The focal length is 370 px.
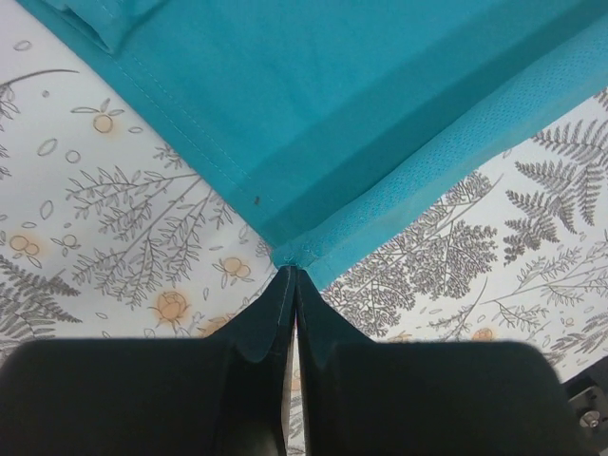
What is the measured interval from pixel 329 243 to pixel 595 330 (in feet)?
0.902

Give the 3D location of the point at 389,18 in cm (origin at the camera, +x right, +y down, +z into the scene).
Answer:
(4.3, -9.7, 16.9)

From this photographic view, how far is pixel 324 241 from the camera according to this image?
0.149m

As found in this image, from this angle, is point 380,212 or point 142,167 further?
point 142,167

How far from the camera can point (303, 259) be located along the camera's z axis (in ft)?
0.487

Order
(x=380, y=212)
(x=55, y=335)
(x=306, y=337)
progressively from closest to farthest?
(x=306, y=337)
(x=380, y=212)
(x=55, y=335)

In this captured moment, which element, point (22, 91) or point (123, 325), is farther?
point (123, 325)

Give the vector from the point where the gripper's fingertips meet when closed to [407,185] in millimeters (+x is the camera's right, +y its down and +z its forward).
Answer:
(47, -37, 5)

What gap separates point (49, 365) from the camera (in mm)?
32

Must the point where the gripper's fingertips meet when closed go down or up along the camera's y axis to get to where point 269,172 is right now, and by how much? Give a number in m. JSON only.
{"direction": "up", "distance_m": 0.048}

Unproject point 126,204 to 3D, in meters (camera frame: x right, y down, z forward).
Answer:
(-0.087, -0.014, 0.191)

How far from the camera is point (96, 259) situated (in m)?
0.200

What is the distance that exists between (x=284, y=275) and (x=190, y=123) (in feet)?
0.308

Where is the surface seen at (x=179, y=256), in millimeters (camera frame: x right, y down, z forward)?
(-65, 14, 207)

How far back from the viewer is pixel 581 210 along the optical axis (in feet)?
0.794

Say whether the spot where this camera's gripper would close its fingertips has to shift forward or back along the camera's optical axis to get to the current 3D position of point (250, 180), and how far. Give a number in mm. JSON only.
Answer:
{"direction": "forward", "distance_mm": 44}

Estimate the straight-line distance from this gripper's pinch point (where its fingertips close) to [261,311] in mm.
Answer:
53

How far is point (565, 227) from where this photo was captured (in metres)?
0.245

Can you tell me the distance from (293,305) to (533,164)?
195 millimetres

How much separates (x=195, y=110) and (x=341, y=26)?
7.8 cm

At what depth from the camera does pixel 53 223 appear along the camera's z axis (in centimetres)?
18.9

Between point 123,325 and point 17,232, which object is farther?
point 123,325

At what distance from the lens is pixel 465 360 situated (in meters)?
0.032

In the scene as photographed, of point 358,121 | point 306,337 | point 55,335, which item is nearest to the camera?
point 306,337

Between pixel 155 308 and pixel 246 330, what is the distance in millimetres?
154

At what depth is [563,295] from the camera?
271mm

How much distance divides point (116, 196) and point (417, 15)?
0.170m
